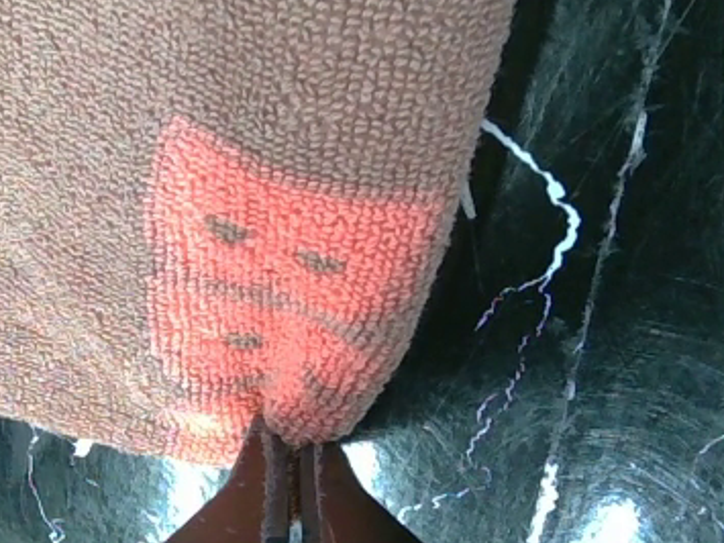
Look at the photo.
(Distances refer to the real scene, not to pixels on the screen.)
Operator: What distance separates the spot at (349, 501) from the spot at (392, 7)? Tell me briefly.
Robot: It comes to 2.4 in.
Operator: So how far away from us is the spot at (616, 346) in this picture? Tell me briefly.
Robot: It's roughly 4.8 in from the lens.
Operator: Not the pixel distance, the real one: how far is the spot at (58, 158) from the spot at (257, 358)? Tell me briefly.
Robot: Around 1.8 in, point to point.
Operator: What's the camera's distance to the spot at (257, 358)? Tell me briefly.
Robot: Roughly 5.2 in.
Operator: Report the depth value at the spot at (349, 501). Tell me briefly.
Robot: 4.0 in or so.
